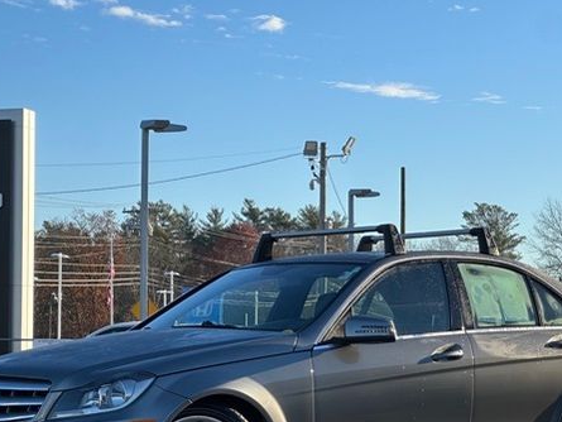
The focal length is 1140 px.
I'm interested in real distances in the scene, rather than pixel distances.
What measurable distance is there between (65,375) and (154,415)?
1.64ft

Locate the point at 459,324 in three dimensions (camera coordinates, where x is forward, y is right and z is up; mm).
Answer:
(6874, 1076, -683)

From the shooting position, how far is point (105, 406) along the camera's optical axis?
5.66 metres

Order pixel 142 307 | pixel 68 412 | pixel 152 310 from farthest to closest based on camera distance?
pixel 152 310, pixel 142 307, pixel 68 412

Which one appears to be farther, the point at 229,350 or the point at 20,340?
the point at 20,340

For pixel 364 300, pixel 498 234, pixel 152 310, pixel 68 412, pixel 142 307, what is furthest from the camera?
pixel 498 234

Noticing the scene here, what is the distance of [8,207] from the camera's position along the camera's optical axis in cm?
2401

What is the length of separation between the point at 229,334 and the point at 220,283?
111cm

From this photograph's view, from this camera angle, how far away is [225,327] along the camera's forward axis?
6.67 meters

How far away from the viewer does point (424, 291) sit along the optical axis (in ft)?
22.8

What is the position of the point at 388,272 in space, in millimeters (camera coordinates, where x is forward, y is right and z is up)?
(6852, 645, -368)

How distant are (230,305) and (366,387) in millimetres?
1132

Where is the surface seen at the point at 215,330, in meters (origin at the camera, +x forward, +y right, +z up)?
(6.57, -0.38, -0.69)

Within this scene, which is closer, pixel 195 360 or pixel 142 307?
pixel 195 360

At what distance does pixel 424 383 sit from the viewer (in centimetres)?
653

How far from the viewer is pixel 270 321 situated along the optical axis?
6.68m

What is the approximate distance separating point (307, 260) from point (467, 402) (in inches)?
53.2

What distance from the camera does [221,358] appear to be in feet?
19.6

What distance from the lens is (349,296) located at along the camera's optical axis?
21.6 ft

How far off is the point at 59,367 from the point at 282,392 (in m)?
1.17

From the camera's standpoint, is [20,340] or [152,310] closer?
[20,340]

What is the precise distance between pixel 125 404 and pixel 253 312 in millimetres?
1398

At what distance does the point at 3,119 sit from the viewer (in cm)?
2425
